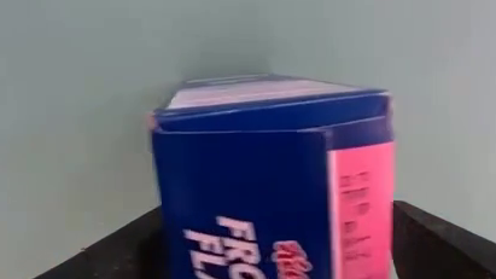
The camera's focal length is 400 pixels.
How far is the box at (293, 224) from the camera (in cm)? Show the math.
True span ~ 4.3 cm
Edge pixels: (165, 224), (390, 224)
Apparent span = 390 - 165 = 225 px
Distance from the camera = focal length * true span / apparent span = 400 * 4.3 / 225 = 7.6 cm
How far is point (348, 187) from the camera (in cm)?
7.3
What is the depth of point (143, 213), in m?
0.199
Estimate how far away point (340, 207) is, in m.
0.074
